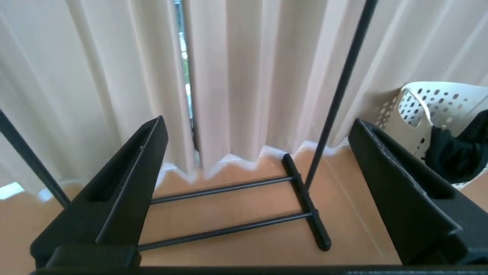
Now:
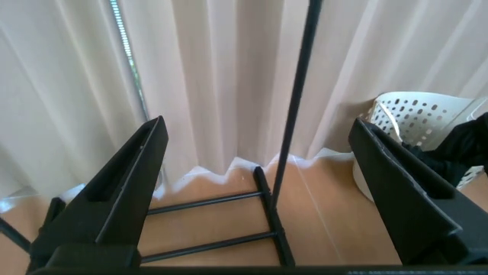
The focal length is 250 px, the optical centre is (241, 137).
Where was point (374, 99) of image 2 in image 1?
[399, 88]
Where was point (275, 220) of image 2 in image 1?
[308, 202]
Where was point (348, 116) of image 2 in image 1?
[373, 105]
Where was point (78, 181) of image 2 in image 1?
hidden
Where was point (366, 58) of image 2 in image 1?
[394, 49]
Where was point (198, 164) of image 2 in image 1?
[230, 152]
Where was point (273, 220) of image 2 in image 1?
[306, 202]
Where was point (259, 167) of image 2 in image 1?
[288, 154]
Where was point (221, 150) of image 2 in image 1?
[256, 136]
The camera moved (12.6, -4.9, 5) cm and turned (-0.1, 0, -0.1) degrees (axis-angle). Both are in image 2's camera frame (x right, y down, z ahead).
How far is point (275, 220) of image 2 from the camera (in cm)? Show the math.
Same point in image 1: (308, 202)
Lens distortion: small
With the camera's turn undone = (308, 202) rotated by (0.1, 0, 0.1) degrees = (308, 202)
Parallax in x = 308 - 275 = 33 px
Pixels from centre = 308 - 241 = 67 px
Depth = (focal length * move right - pixels from centre * move ahead) / parallax = (250 * 12.6 - 67 * 5) / 33 = (3150 - 335) / 33 = 2815 / 33 = 85.3 cm
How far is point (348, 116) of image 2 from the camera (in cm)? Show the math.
Same point in image 1: (373, 105)
Lens distortion: small
With the camera's turn undone = (373, 105) rotated by (0.1, 0, 0.1) degrees = (373, 105)
Parallax in x = 373 - 348 = 25 px
Pixels from centre = 373 - 241 = 132 px
Depth = (focal length * move right - pixels from centre * move ahead) / parallax = (250 * 12.6 - 132 * 5) / 25 = (3150 - 660) / 25 = 2490 / 25 = 99.6 cm
